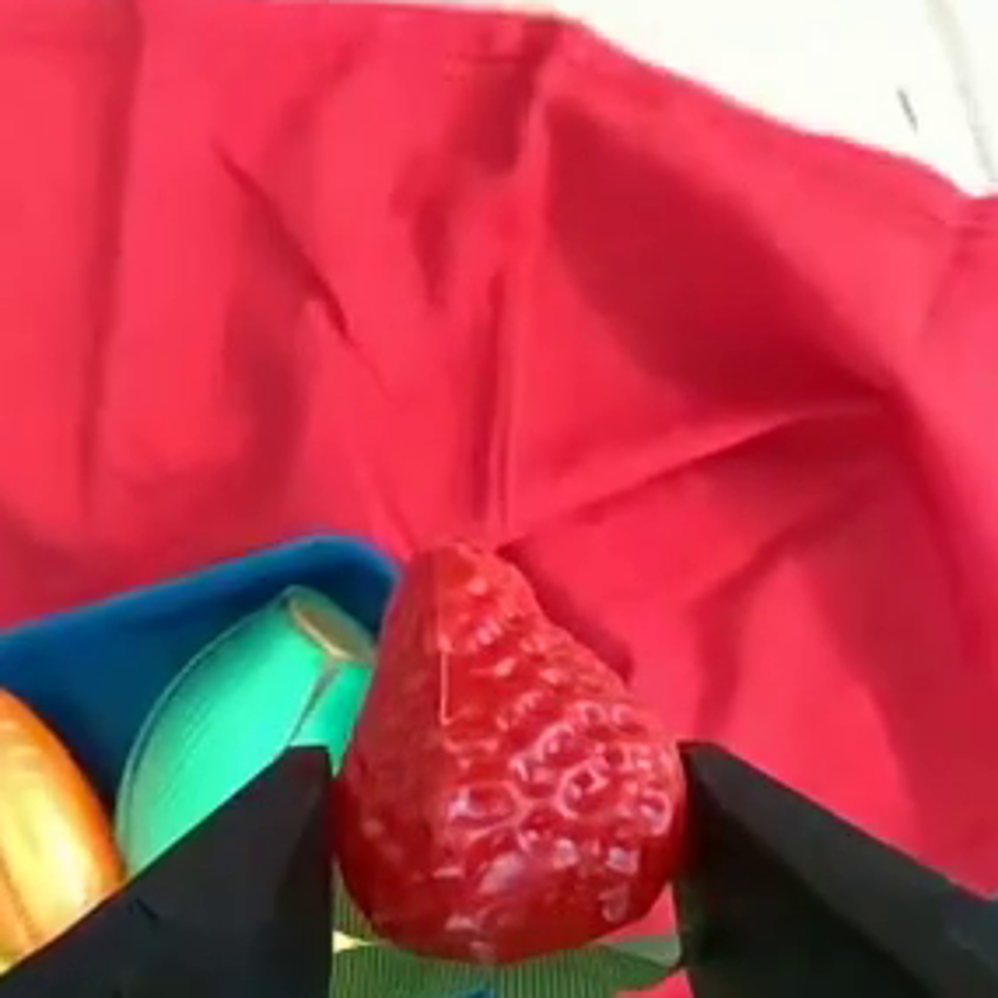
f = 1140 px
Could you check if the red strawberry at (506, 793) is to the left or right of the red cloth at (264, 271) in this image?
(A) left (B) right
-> (B)
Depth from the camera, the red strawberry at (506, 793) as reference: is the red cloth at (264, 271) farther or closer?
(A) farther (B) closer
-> (A)
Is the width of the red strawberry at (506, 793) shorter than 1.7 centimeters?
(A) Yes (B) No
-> (B)
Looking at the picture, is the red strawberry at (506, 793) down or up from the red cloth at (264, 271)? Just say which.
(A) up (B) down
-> (B)
